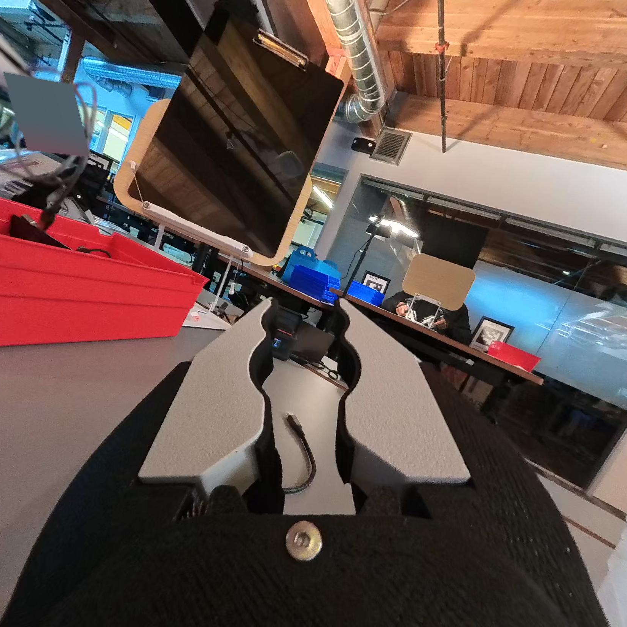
Can you tell me whether point (x=226, y=375) or point (x=384, y=167) is closer to the camera? Point (x=226, y=375).
What's the depth of point (x=220, y=123) in this frame? 24.6in.
Depth reading at point (x=312, y=445)? 13.1in.
Measure the straight-line distance from point (x=384, y=167) to point (x=312, y=445). 173.6in.
Which would the camera see as farther away: point (x=185, y=135) or point (x=569, y=326)? Point (x=569, y=326).
